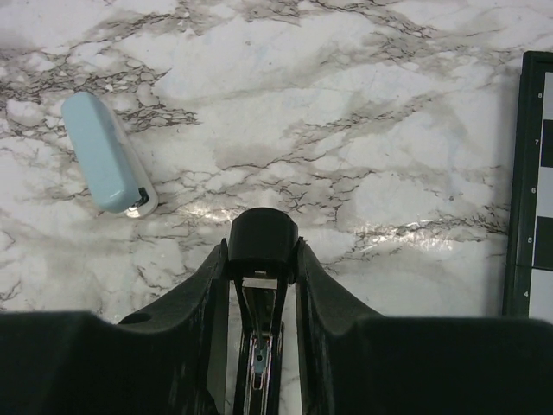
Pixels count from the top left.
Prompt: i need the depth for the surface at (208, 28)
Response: Close to 11.8 in.

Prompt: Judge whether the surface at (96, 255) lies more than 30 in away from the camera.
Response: No.

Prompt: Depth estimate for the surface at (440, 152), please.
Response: 10.5 in from the camera.

